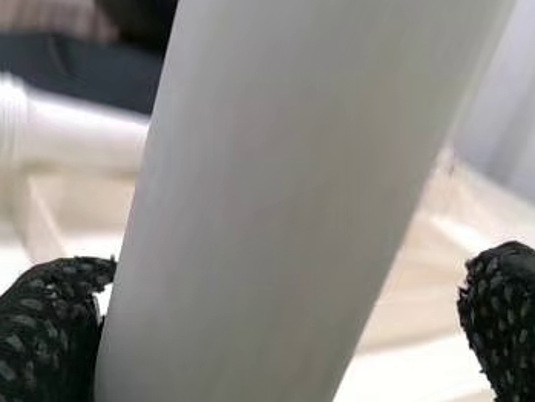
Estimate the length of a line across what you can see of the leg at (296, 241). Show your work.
Physical size ≈ 3.2 cm
Edge pixels: (140, 172), (384, 280)
Size in the image = √((384 - 140)² + (280 - 172)²) = 267 px
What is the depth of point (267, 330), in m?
0.070
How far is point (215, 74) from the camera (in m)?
0.065
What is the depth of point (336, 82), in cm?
6.2
